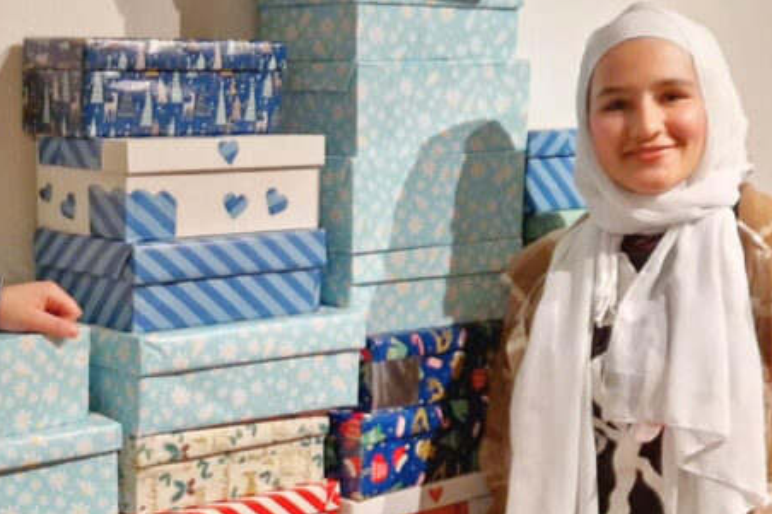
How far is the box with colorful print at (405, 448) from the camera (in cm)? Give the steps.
Opposite edges: (327, 457), (481, 440)
Physical size ≈ 19.5 cm
Apparent size = sqrt((481 - 327)^2 + (457 - 440)^2) = 155 px
Focal length ≈ 1590 px
Distance = focal length * physical size / apparent size = 1590 * 19.5 / 155 = 200.0 cm
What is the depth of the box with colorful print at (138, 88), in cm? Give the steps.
Opposite edges: (22, 88), (281, 88)
Physical size ≈ 29.1 cm
Apparent size = 281 - 22 = 259 px
Distance = focal length * physical size / apparent size = 1590 * 29.1 / 259 = 178.6 cm
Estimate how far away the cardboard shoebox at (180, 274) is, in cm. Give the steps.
Opposite edges: (37, 276), (322, 274)
Physical size ≈ 32.6 cm
Apparent size = sqrt((322 - 37)^2 + (276 - 274)^2) = 285 px
Distance = focal length * physical size / apparent size = 1590 * 32.6 / 285 = 181.9 cm
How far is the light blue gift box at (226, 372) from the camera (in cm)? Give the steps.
Opposite edges: (90, 384), (359, 361)
Physical size ≈ 30.9 cm
Apparent size = sqrt((359 - 90)^2 + (384 - 361)^2) = 270 px
Distance = focal length * physical size / apparent size = 1590 * 30.9 / 270 = 182.0 cm
